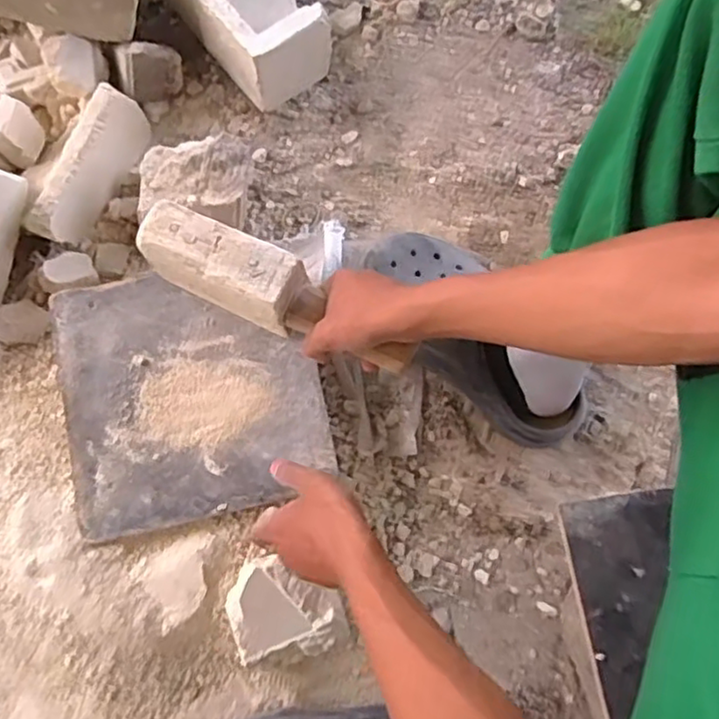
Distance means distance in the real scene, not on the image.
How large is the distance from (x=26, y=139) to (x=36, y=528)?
0.410m

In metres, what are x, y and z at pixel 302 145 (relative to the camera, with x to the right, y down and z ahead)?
(-0.066, -0.246, 0.773)

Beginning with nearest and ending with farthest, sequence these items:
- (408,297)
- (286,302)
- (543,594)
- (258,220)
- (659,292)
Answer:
1. (659,292)
2. (408,297)
3. (286,302)
4. (543,594)
5. (258,220)

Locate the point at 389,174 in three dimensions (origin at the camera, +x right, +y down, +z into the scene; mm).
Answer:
(34, -209, 761)

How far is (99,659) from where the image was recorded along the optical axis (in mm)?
579

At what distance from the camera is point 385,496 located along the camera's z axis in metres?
0.678

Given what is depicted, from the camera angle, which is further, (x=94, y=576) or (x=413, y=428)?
(x=413, y=428)

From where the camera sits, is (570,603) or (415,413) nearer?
(570,603)

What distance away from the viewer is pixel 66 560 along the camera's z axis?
0.589 meters

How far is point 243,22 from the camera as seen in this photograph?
69.8 centimetres

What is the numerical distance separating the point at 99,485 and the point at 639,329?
47.7 cm

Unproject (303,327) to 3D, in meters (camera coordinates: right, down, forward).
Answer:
(-0.049, -0.028, 0.588)

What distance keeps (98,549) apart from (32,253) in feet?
1.091

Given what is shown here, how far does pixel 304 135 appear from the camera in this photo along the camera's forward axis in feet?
2.540

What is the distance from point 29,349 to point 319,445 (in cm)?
32.4

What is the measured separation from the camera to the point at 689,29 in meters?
0.355

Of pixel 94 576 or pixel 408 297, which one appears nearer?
pixel 408 297

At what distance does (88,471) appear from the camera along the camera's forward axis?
618 mm

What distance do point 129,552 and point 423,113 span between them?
562mm

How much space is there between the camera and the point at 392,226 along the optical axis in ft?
2.442

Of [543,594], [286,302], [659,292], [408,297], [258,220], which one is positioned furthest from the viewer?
[258,220]

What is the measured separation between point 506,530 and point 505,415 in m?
0.123

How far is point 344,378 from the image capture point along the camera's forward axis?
689 mm
